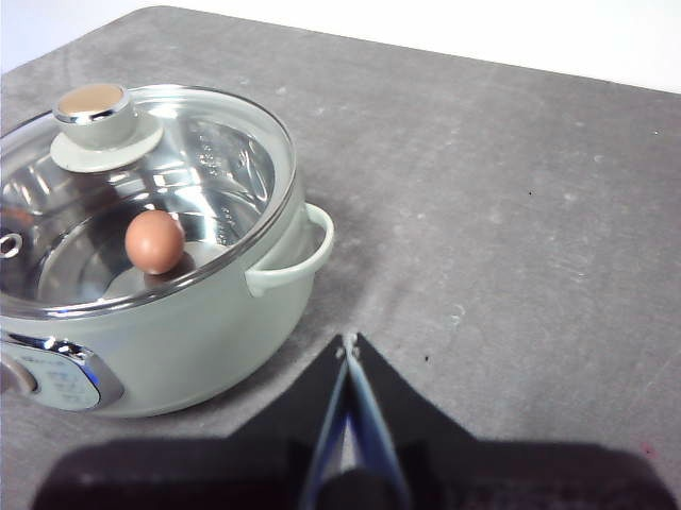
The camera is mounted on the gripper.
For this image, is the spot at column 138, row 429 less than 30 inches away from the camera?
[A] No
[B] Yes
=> B
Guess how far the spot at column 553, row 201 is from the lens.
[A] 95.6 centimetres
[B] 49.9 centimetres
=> B
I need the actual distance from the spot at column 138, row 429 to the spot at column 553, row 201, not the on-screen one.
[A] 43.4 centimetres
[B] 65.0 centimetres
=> A
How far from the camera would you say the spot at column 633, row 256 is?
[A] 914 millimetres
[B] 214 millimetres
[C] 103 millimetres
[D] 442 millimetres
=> D
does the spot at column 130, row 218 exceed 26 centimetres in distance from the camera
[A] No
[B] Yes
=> B
